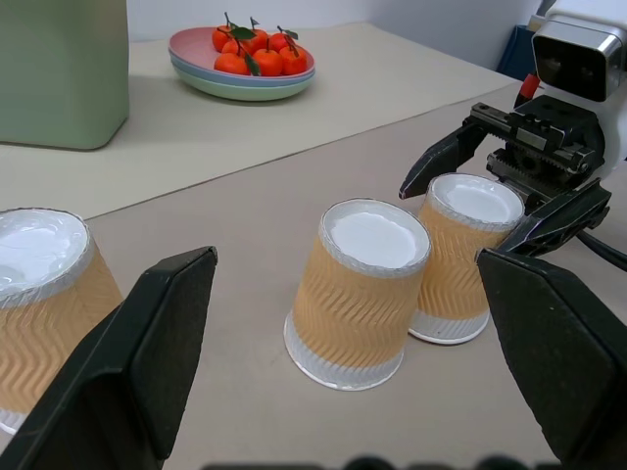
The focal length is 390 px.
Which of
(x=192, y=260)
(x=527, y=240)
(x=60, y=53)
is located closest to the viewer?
(x=192, y=260)

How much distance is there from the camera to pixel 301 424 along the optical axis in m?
0.198

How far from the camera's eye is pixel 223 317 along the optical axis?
9.45 inches

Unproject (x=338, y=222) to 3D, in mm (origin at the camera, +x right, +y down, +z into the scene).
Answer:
(12, -6, 194)

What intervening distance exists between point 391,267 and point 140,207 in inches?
8.63

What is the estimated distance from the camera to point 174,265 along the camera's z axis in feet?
0.267

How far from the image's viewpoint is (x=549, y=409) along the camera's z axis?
7.3 centimetres

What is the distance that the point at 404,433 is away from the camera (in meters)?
0.200

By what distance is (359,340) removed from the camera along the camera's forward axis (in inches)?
7.78

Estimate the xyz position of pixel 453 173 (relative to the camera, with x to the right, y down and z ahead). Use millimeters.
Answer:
(84, -38, 235)

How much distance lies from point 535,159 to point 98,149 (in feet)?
1.189

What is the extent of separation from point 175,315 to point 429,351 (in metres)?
0.202

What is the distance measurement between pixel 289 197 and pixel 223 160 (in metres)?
0.083

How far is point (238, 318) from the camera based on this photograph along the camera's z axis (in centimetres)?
24.1

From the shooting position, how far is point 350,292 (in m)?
0.183

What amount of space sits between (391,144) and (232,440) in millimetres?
357

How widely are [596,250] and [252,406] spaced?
322mm

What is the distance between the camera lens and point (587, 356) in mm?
64

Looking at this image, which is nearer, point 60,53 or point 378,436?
point 378,436

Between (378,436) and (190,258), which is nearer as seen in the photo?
(190,258)

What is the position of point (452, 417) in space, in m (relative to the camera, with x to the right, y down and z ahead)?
(0.075, 0.099, 0.210)

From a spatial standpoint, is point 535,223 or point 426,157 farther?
point 426,157

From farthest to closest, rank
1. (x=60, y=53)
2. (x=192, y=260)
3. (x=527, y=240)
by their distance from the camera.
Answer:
1. (x=60, y=53)
2. (x=527, y=240)
3. (x=192, y=260)
